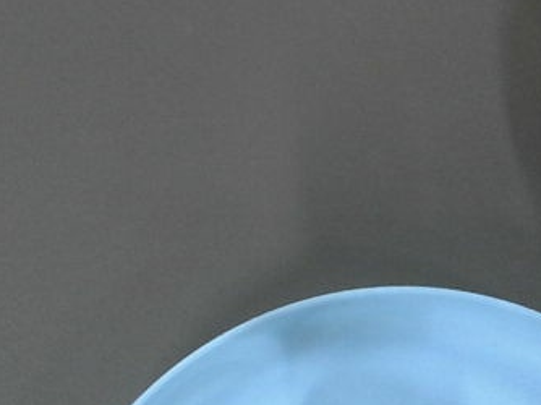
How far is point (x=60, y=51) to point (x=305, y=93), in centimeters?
6.9 cm
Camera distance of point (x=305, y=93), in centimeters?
20.9 cm
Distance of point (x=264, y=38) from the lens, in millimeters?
209 mm
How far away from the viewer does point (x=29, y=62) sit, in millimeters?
208 mm
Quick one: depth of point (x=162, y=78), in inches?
8.2 in
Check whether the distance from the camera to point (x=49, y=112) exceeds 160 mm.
Yes
